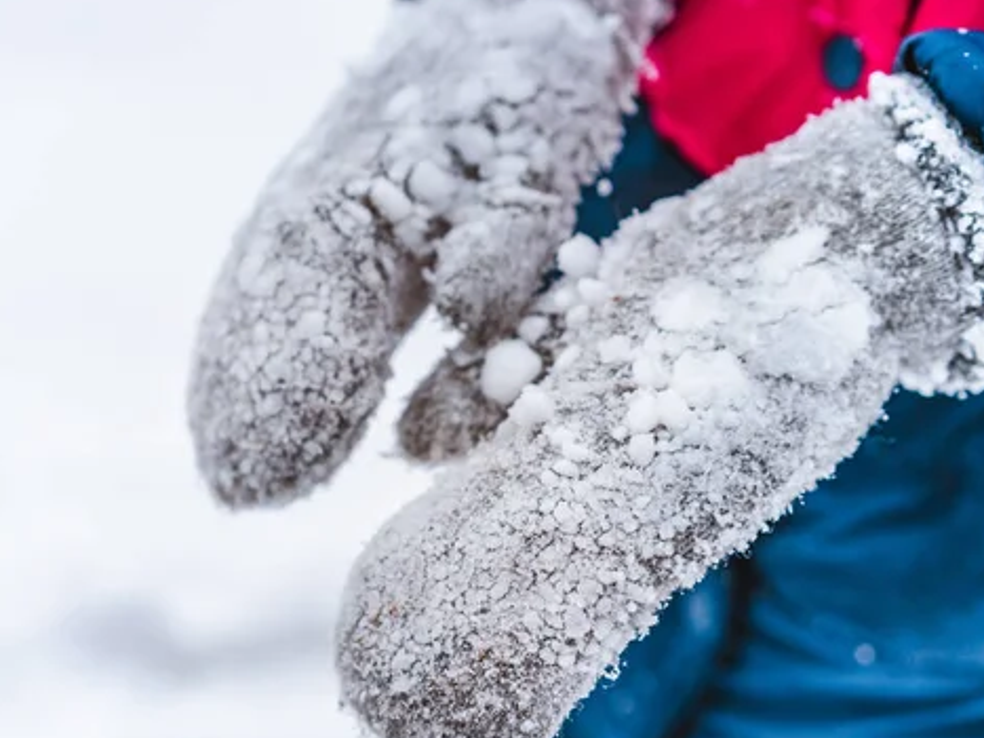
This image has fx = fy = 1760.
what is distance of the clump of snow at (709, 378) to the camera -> About 491 millimeters
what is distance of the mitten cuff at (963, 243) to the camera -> About 491 millimeters
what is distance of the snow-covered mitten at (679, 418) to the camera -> About 489 millimeters
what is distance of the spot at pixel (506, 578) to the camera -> About 487 millimeters
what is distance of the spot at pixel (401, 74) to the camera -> About 632 millimeters
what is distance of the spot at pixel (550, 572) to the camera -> About 485 millimeters
